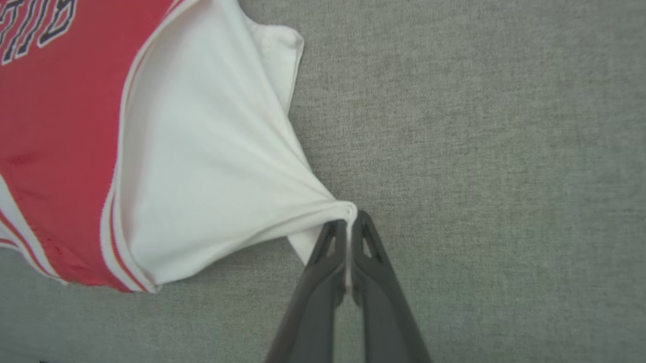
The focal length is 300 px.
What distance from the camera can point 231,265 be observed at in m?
0.15

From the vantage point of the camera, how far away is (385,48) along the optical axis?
0.446ft

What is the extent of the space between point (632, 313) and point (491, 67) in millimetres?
115

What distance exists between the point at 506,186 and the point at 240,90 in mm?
122

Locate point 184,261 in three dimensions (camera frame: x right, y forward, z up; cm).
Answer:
(-6.3, 13.8, -3.7)

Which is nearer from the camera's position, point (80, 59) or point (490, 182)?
point (490, 182)

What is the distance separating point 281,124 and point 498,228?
0.10m

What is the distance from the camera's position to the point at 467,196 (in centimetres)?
12.6

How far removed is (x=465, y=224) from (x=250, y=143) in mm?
99

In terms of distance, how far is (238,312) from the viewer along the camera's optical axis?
153mm

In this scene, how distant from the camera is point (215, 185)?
13.2 cm

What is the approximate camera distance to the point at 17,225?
16.3 cm

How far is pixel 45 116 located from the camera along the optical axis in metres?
0.16

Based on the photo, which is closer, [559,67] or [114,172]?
[559,67]

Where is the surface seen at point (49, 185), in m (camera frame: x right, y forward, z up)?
(-0.140, 0.154, -0.002)

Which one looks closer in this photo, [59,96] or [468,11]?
[468,11]

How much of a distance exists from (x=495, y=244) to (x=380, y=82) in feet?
0.28

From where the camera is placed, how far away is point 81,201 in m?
0.15

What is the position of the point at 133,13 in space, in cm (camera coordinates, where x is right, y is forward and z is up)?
(-9.1, 14.7, 8.1)

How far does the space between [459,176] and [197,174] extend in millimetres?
115

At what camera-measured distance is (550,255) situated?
0.12m
